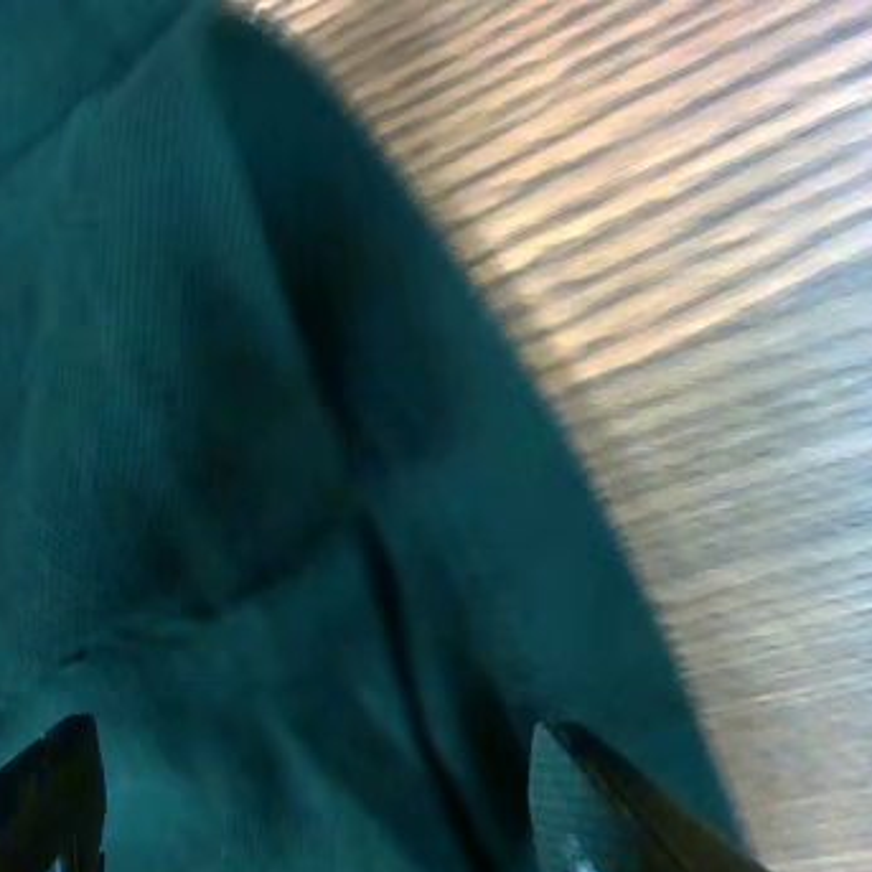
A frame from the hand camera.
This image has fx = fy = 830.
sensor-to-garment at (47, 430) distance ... 5 inches.
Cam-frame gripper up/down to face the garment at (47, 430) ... Up.
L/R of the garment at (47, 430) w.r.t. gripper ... Left.
